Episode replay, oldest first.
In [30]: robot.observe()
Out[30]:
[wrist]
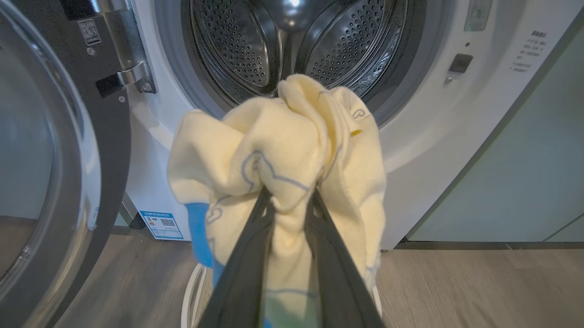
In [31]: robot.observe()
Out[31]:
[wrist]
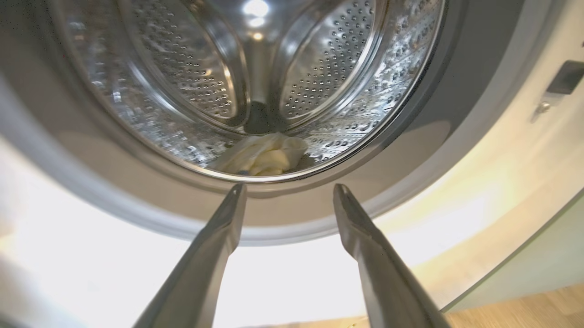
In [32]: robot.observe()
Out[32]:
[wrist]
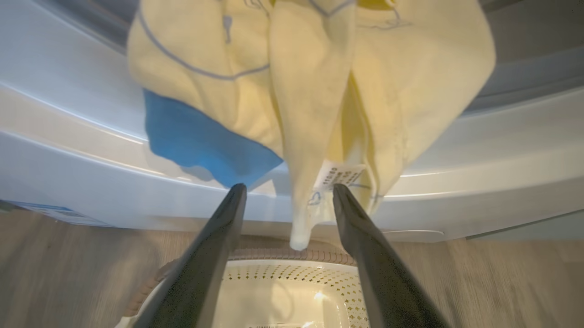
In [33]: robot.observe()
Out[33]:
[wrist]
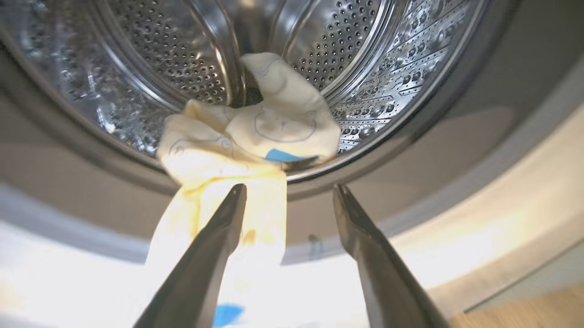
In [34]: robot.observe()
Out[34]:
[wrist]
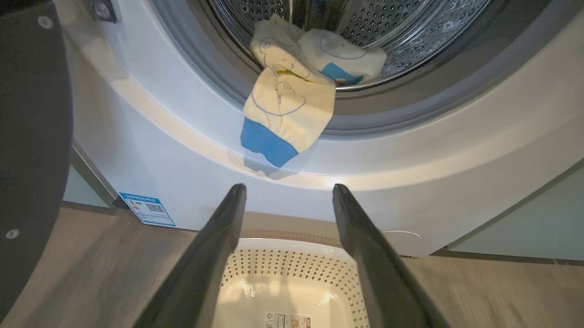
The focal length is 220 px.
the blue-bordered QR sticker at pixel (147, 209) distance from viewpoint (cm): 40
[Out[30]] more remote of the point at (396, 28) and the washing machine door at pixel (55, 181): point at (396, 28)
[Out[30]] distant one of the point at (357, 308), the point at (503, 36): point at (503, 36)
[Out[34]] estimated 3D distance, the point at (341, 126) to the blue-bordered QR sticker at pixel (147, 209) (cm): 37
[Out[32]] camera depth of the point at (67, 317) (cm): 28
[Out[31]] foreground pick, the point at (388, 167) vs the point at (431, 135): point at (431, 135)
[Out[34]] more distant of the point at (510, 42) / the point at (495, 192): point at (495, 192)
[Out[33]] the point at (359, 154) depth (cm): 21
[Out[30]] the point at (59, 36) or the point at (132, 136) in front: point at (59, 36)
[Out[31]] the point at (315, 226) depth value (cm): 20
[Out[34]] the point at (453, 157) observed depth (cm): 26
